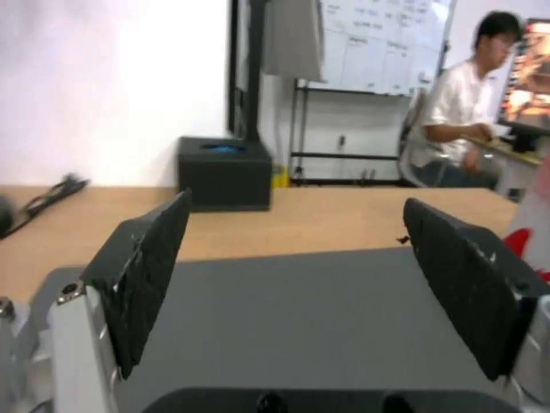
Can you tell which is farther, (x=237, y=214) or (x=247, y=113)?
(x=247, y=113)

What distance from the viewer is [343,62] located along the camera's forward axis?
8.962 ft

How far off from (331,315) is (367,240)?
0.22 m

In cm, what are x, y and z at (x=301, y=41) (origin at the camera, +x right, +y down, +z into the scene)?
(15.9, -74.0, 164.2)

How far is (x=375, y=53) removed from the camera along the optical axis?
2793mm

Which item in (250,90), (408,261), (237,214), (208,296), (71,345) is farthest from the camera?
(250,90)

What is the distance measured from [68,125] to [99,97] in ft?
0.27

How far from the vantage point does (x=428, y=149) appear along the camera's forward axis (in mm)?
1993

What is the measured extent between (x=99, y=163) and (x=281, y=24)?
4.464 ft

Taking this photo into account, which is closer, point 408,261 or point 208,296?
point 208,296

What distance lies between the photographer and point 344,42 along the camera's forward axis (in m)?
2.69

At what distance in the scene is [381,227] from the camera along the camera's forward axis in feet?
2.05

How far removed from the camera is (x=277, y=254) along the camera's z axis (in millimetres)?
497

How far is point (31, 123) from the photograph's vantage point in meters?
0.59

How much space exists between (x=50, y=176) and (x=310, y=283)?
61.0 cm

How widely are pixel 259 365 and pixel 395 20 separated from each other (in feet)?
10.22

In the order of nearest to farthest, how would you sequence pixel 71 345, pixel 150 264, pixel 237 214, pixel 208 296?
pixel 71 345, pixel 150 264, pixel 208 296, pixel 237 214

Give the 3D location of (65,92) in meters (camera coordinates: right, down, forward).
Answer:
(-0.445, -0.183, 0.584)

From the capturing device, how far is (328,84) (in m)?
2.74

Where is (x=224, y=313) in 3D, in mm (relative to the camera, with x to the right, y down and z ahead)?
(-67, 106, 372)

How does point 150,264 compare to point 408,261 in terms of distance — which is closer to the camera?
point 150,264

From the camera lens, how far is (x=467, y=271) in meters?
0.09

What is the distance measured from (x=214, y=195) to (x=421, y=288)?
1.354 ft
